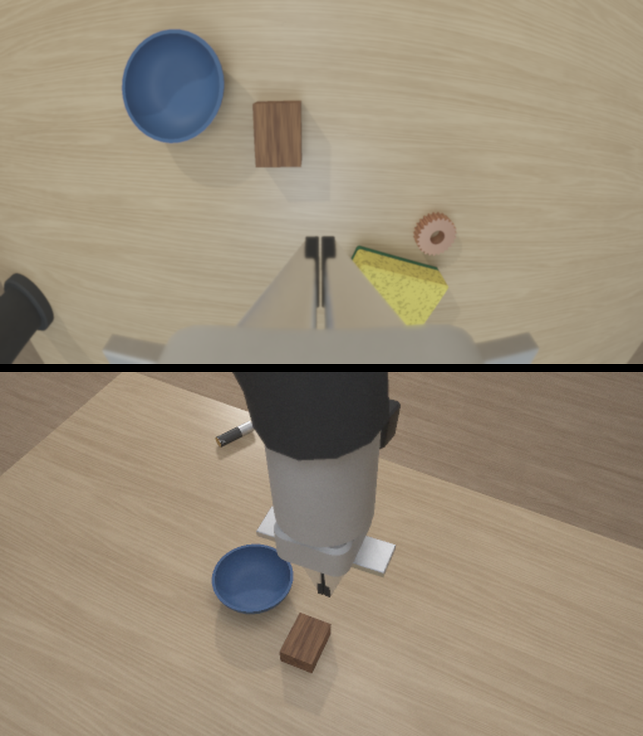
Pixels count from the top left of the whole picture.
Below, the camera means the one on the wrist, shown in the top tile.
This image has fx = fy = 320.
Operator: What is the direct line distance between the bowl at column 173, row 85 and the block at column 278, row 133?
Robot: approximately 9.2 centimetres
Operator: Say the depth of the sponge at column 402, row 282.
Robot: approximately 25.0 centimetres
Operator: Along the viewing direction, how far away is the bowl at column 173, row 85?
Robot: approximately 22.0 centimetres
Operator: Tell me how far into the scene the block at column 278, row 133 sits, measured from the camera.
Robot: approximately 22.0 centimetres
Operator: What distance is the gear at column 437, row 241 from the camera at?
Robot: approximately 26.7 centimetres
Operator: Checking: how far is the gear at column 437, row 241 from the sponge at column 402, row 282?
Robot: approximately 5.0 centimetres
